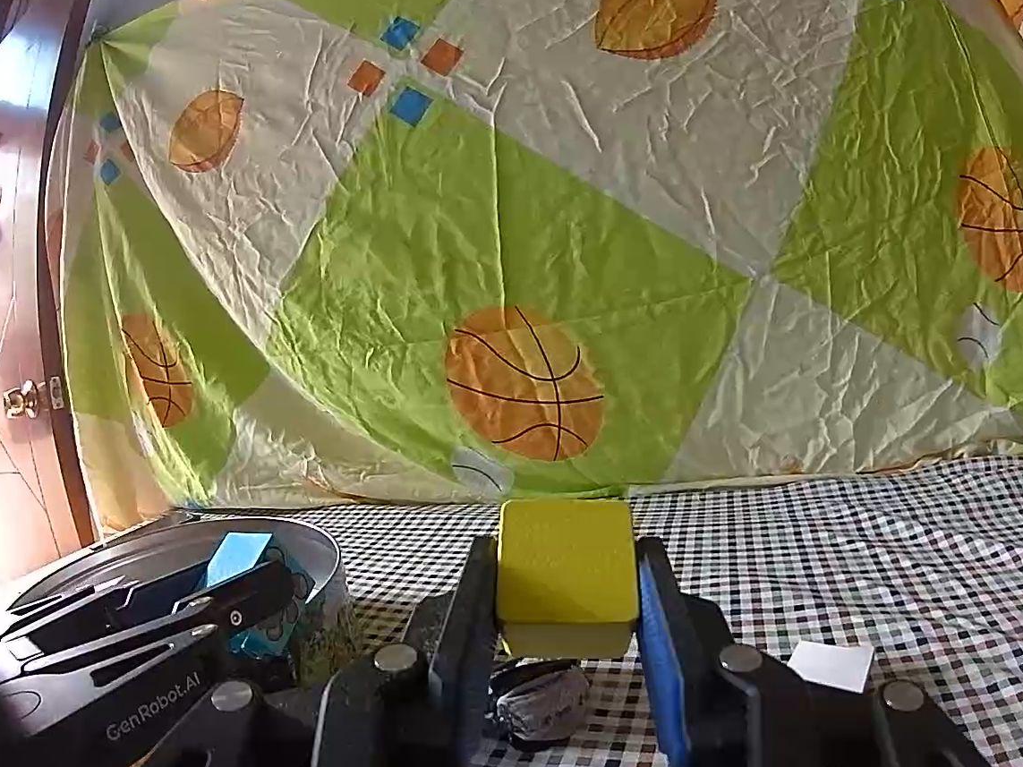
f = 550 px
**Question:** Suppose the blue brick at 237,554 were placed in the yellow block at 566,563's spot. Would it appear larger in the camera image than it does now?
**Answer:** yes

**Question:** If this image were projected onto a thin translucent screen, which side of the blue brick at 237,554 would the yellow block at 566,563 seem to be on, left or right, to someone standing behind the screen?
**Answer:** left

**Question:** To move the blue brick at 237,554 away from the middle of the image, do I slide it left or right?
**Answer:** left

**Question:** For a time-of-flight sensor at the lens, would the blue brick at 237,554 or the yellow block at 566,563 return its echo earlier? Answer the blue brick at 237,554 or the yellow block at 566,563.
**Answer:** the yellow block

